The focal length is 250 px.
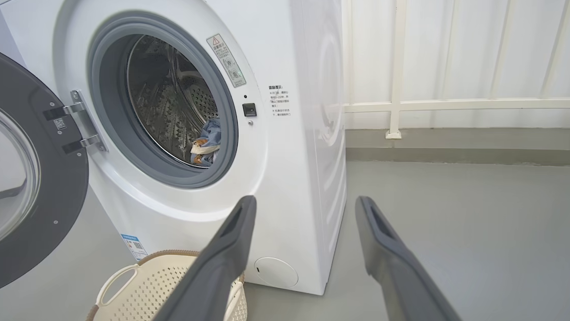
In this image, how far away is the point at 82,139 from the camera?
52.2 cm

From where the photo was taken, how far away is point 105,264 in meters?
0.774

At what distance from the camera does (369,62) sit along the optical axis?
41.21 inches

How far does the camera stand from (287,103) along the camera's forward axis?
1.179 ft

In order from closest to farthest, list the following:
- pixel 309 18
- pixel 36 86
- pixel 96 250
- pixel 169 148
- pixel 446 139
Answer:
1. pixel 309 18
2. pixel 36 86
3. pixel 169 148
4. pixel 96 250
5. pixel 446 139

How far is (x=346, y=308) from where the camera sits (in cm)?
52.9

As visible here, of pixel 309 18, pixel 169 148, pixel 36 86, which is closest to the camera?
pixel 309 18

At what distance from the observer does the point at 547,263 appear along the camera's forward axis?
535 mm

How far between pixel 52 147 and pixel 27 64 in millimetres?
175

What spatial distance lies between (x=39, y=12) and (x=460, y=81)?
1254 mm

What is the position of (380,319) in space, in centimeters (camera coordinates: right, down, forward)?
(18.9, 31.3, 48.7)

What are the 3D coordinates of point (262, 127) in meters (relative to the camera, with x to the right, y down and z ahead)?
(-0.037, -0.054, 0.411)

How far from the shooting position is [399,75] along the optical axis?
100.1 centimetres

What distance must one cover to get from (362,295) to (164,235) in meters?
0.482

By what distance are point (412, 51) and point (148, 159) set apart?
1.011 m

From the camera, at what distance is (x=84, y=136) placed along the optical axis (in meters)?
0.525

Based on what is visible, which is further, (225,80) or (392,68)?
(392,68)

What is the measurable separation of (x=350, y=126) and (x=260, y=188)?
2.876 ft

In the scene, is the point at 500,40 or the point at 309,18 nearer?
the point at 309,18

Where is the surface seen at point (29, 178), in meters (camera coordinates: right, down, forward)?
(-0.451, 0.032, 0.448)

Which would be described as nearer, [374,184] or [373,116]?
[374,184]

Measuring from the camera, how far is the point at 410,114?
3.726ft

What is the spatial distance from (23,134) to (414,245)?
869 millimetres
